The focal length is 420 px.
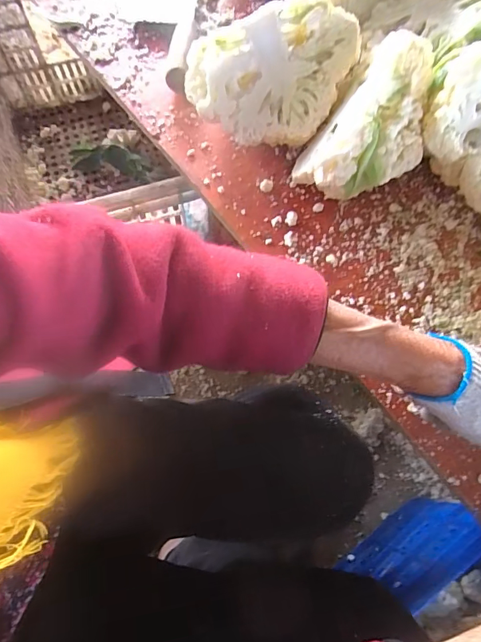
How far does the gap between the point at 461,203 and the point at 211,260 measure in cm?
31.3

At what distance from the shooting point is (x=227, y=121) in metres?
0.43

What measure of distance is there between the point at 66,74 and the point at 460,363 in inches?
38.01

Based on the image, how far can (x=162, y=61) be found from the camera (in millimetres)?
516

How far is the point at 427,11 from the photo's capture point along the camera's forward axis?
0.46 metres

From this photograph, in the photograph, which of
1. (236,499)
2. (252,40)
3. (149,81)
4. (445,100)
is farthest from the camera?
(149,81)

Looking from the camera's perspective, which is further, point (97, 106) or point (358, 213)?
point (97, 106)

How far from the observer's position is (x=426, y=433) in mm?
367

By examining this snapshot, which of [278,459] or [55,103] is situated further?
[55,103]

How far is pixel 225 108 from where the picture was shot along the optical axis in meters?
0.42

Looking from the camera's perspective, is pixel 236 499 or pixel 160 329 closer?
pixel 160 329

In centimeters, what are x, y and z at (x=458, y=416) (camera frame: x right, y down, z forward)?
(14.7, 6.5, 28.1)

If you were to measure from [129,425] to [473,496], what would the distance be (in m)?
0.30

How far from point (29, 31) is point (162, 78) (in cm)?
52.1

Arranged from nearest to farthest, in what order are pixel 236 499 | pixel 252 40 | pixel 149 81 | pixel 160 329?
pixel 160 329 < pixel 236 499 < pixel 252 40 < pixel 149 81

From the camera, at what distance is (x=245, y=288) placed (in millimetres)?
275

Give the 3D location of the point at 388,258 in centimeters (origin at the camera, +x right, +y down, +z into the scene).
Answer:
(14.7, -6.0, 42.9)

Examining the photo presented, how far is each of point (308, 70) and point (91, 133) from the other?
0.67 metres

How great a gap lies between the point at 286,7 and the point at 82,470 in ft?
1.45

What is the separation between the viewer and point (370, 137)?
37.9 cm

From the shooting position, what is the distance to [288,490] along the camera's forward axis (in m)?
0.33

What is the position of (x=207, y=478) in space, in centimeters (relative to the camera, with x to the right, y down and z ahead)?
(-2.7, 13.0, 33.3)

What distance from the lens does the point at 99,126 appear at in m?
0.95
